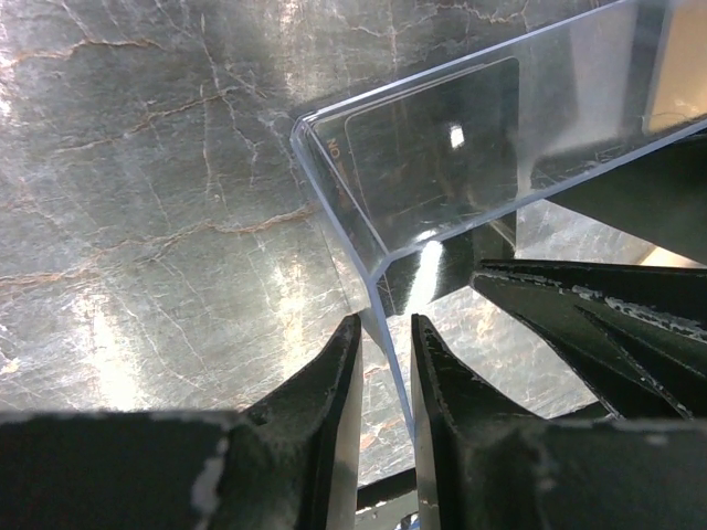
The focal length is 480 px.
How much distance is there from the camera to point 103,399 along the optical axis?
0.554ft

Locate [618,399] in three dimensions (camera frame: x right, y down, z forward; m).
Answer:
(0.074, 0.037, 0.127)

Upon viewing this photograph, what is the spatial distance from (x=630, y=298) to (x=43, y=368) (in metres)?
0.17

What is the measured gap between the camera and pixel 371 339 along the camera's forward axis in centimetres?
20.5

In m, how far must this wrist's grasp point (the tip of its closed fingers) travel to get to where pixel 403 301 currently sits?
0.04

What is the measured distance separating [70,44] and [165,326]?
8.5 centimetres

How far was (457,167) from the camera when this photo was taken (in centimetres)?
15.8

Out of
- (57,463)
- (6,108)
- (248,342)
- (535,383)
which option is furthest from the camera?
(535,383)

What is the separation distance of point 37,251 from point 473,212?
0.13m

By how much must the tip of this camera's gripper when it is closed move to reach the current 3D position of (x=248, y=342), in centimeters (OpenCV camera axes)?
(-4.9, 0.9, 2.8)

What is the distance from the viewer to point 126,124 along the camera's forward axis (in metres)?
0.12

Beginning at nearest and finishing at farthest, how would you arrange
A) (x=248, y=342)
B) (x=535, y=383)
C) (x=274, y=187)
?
(x=274, y=187) → (x=248, y=342) → (x=535, y=383)

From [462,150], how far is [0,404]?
16.5cm

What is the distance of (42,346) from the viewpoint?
5.79 inches

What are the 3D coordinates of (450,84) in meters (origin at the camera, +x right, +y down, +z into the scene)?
(0.028, -0.053, 0.138)

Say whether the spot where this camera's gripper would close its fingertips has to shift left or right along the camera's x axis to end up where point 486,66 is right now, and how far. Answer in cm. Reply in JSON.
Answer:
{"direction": "right", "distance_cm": 2.8}

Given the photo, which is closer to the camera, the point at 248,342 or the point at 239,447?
the point at 239,447

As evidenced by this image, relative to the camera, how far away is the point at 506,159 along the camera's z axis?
0.16 m

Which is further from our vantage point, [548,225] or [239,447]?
[548,225]

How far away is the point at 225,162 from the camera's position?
5.13 inches

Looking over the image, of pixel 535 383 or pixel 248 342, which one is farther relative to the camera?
pixel 535 383

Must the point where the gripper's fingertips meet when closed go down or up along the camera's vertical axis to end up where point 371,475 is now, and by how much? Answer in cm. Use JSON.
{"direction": "down", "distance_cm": 10.8}

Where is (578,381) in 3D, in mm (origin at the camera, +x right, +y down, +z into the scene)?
(154, 80, 315)

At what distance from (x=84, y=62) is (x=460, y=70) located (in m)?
0.09

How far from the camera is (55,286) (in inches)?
5.37

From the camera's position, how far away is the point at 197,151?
12.6cm
